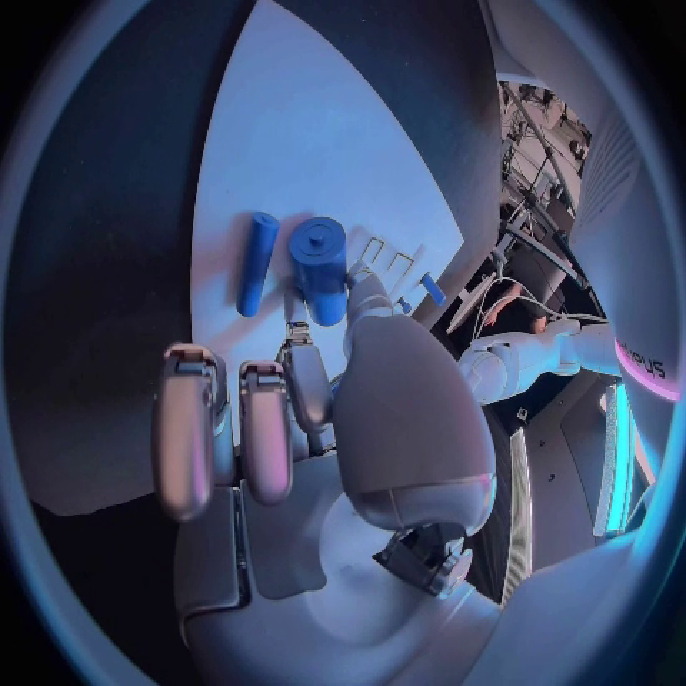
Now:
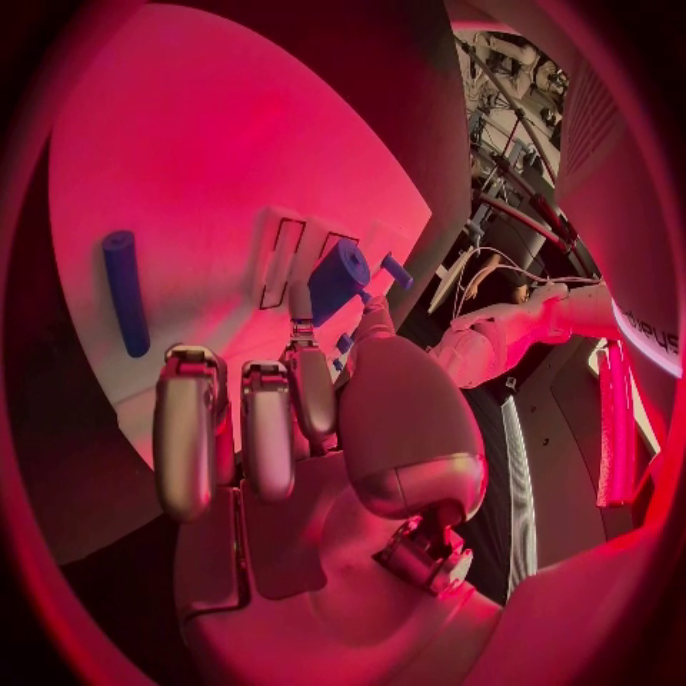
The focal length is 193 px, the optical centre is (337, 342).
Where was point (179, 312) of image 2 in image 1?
[279, 289]
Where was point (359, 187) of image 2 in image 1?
[417, 218]
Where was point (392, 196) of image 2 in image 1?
[437, 226]
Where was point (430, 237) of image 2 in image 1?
[460, 262]
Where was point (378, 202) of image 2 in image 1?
[427, 230]
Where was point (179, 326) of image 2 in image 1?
[275, 300]
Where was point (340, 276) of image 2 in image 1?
moved
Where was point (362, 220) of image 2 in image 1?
[414, 243]
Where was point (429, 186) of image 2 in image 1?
[465, 219]
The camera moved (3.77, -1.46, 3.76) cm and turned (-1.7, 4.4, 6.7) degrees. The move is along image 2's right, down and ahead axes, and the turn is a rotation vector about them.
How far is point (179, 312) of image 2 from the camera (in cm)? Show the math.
Same point in image 1: (279, 289)
Lens distortion: too large to triangulate
Depth by eye ≈ 8.9 cm
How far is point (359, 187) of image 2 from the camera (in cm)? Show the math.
Same point in image 1: (417, 218)
Lens distortion: too large to triangulate
Depth by eye ≈ 13.4 cm
